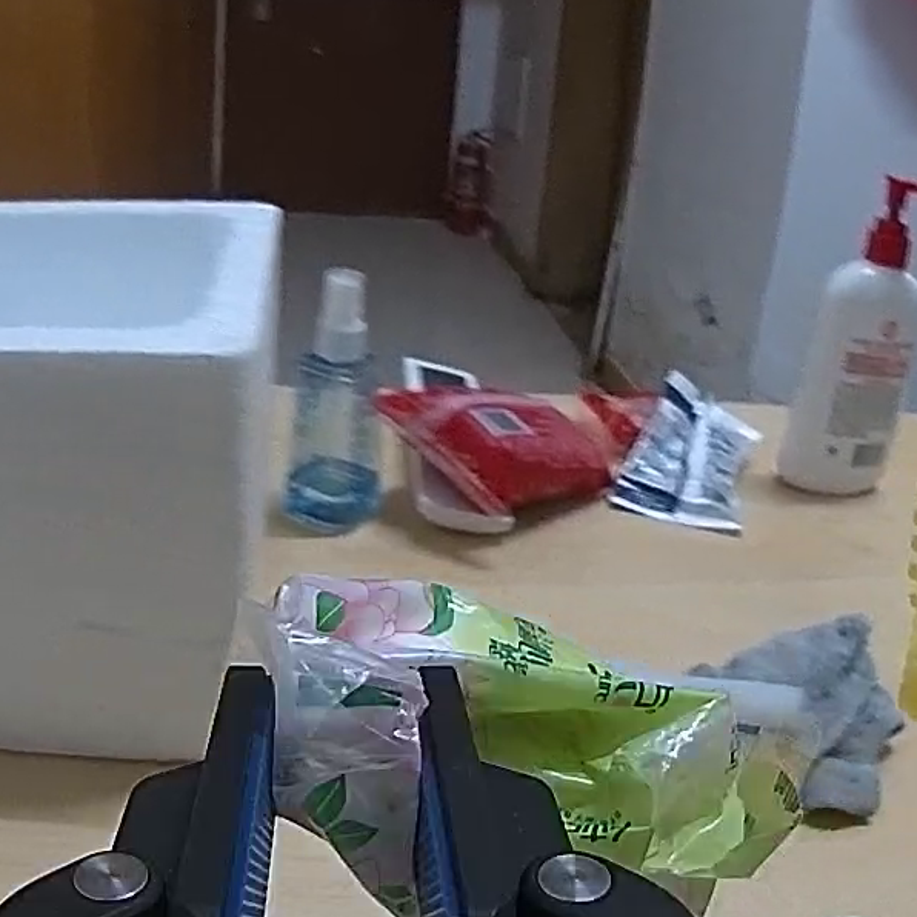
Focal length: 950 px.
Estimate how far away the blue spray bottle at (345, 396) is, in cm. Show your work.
Physical span: about 13.2 cm
Edge pixels: (325, 533), (363, 275)
Apparent span = sqrt((363 - 325)^2 + (533 - 275)^2) = 261 px
Depth = focal length * physical span / apparent span = 950 * 13.2 / 261 = 48.0 cm
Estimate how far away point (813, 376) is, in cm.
51.1
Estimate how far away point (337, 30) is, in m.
3.824
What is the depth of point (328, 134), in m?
4.035
